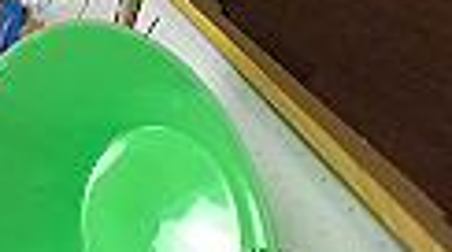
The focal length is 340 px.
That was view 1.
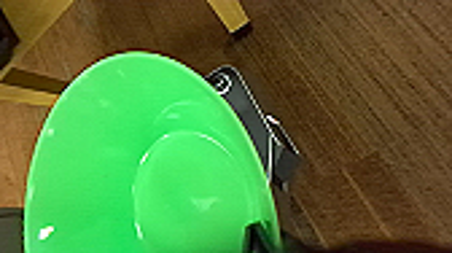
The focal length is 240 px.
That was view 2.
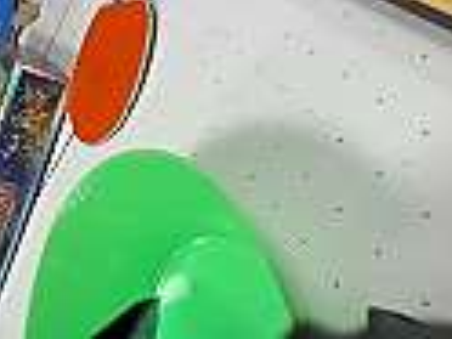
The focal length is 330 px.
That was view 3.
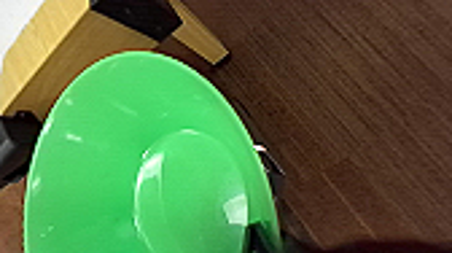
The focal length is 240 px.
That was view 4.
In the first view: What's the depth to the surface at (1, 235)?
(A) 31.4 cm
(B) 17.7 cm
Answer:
(B) 17.7 cm
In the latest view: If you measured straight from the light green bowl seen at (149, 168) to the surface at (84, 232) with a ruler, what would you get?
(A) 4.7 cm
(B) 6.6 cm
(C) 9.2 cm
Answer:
(B) 6.6 cm
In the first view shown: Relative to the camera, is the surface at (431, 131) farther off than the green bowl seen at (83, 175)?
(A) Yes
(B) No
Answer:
(A) Yes
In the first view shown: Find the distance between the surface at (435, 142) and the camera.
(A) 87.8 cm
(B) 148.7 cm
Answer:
(A) 87.8 cm
